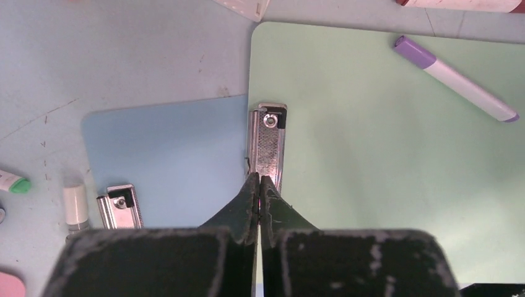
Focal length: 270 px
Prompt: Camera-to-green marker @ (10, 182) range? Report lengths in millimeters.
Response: 201 millimetres

